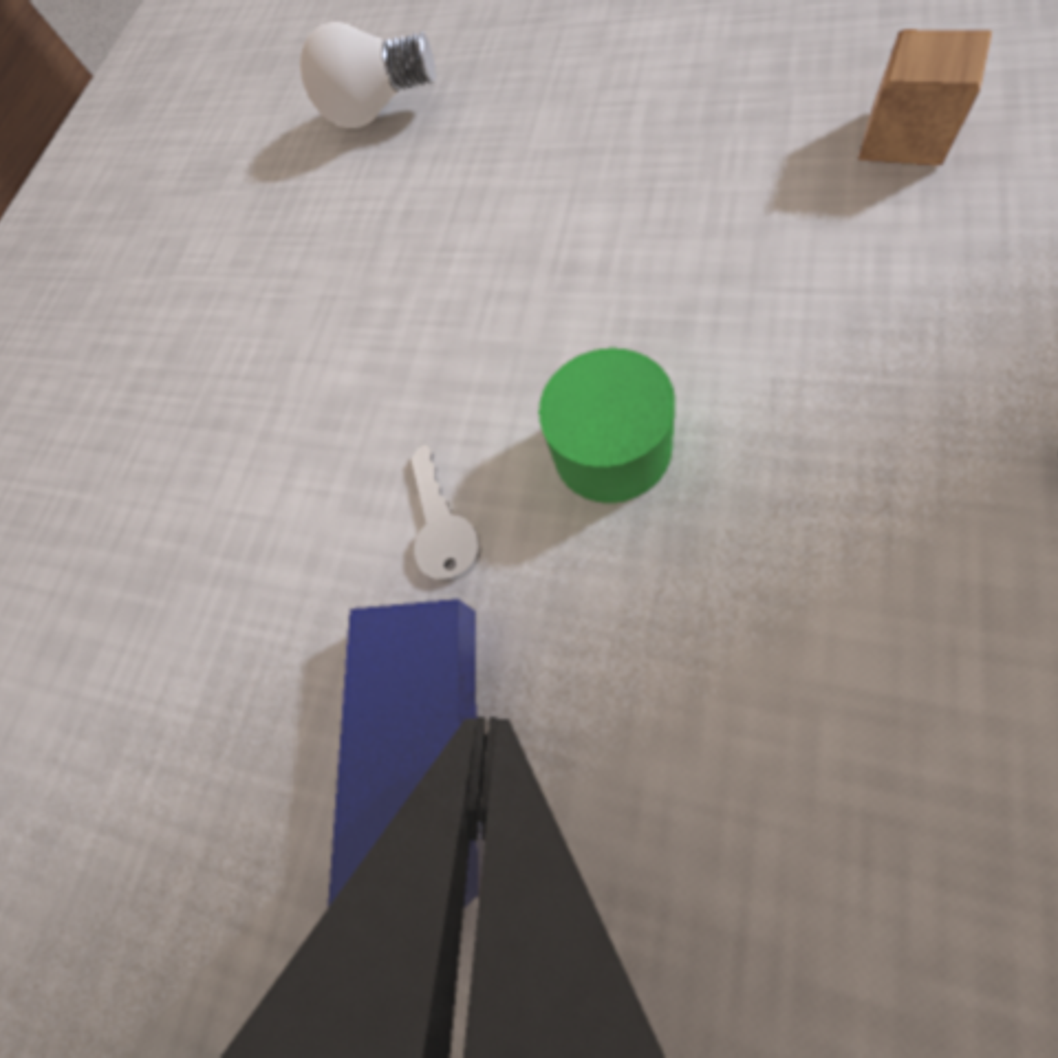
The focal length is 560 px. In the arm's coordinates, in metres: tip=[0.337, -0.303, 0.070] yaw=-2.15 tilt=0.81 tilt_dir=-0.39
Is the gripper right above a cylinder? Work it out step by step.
Cylinder: pixel (609, 424)
Where the gripper would land if lowered vertically: (518, 731)
Gap right in the image ≈ 0.029 m
Gap up in the image ≈ 0.075 m
Image right, in the arm's axes = (cos(yaw), sin(yaw)) = (cos(-2.15), sin(-2.15)) = (-0.547, -0.837)
Image up, in the arm's axes = (-sin(yaw), cos(yaw)) = (0.837, -0.547)
Move = gap right * image right + gap up * image up = 0.029 * (-0.547, -0.837) + 0.075 * (0.837, -0.547) = (0.047, -0.065) m
Goal = tip + move = (0.337, -0.303) + (0.047, -0.065) = (0.384, -0.368) m
Length of the move = sqrt(0.047^2 + (-0.065)^2) = 0.080 m
Lined up (within 0.02 m)? 0.080 >= 0.02, so no
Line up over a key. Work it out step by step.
Key: pixel (441, 527)
Where the gripper would land if lowered vertically: (518, 731)
Gap right in the image ≈ -0.023 m
Gap up in the image ≈ 0.058 m
Image right, in the arm's axes = (cos(yaw), sin(yaw)) = (cos(-2.15), sin(-2.15)) = (-0.547, -0.837)
Image up, in the arm's axes = (-sin(yaw), cos(yaw)) = (0.837, -0.547)
Move = gap right * image right + gap up * image up = -0.023 * (-0.547, -0.837) + 0.058 * (0.837, -0.547) = (0.061, -0.012) m
Goal = tip + move = (0.337, -0.303) + (0.061, -0.012) = (0.398, -0.315) m
Length of the move = sqrt(0.061^2 + (-0.012)^2) = 0.062 m
Already lined up (within 0.02 m)? 0.062 >= 0.02, so no
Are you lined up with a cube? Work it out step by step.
Cube: pixel (924, 95)
Where the gripper would land if lowered vertically: (518, 731)
Gap right in the image ≈ 0.126 m
Gap up in the image ≈ 0.177 m
Image right, in the arm's axes = (cos(yaw), sin(yaw)) = (cos(-2.15), sin(-2.15)) = (-0.547, -0.837)
Image up, in the arm's axes = (-sin(yaw), cos(yaw)) = (0.837, -0.547)
Move = gap right * image right + gap up * image up = 0.126 * (-0.547, -0.837) + 0.177 * (0.837, -0.547) = (0.079, -0.202) m
Goal = tip + move = (0.337, -0.303) + (0.079, -0.202) = (0.416, -0.505) m
Length of the move = sqrt(0.079^2 + (-0.202)^2) = 0.217 m
Lined up (within 0.02 m)? 0.217 >= 0.02, so no
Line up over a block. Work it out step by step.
Block: pixel (397, 717)
Where the gripper would land if lowered vertically: (518, 731)
Gap right in the image ≈ -0.027 m
Gap up in the image ≈ 0.004 m
Image right, in the arm's axes = (cos(yaw), sin(yaw)) = (cos(-2.15), sin(-2.15)) = (-0.547, -0.837)
Image up, in the arm's axes = (-sin(yaw), cos(yaw)) = (0.837, -0.547)
Move = gap right * image right + gap up * image up = -0.027 * (-0.547, -0.837) + 0.004 * (0.837, -0.547) = (0.018, 0.020) m
Goal = tip + move = (0.337, -0.303) + (0.018, 0.020) = (0.355, -0.283) m
Length of the move = sqrt(0.018^2 + 0.020^2) = 0.027 m
Already lined up (within 0.02 m)? 0.027 >= 0.02, so no
